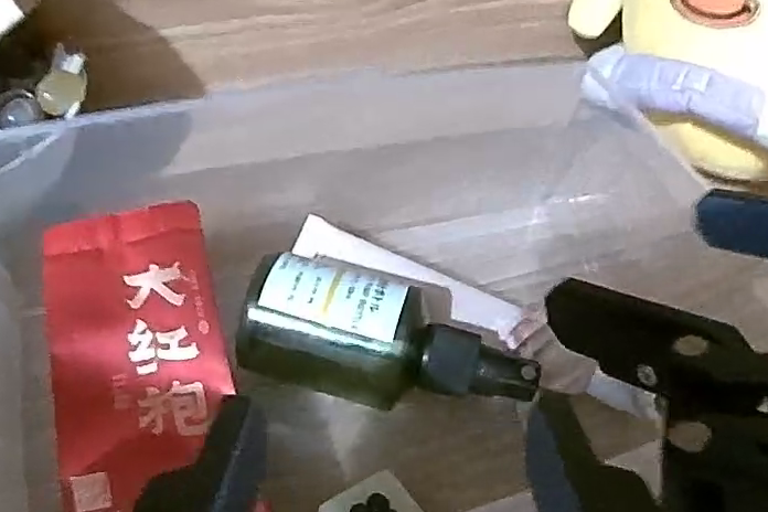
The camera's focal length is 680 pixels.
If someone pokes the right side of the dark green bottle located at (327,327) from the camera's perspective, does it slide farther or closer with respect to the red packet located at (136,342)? Closer
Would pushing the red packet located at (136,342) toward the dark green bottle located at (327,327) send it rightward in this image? Yes
